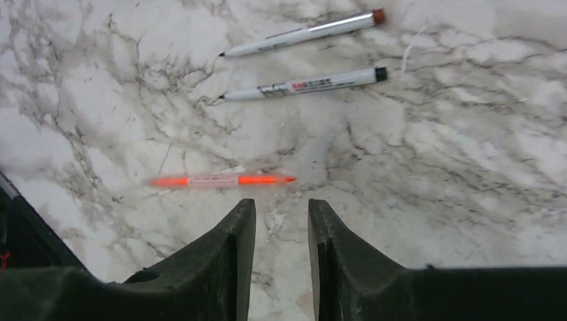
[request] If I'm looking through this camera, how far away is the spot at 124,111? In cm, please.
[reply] 34.9
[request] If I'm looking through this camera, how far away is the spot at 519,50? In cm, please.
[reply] 21.3
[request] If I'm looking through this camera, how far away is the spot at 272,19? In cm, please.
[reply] 28.9
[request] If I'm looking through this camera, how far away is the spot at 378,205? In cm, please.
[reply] 24.2
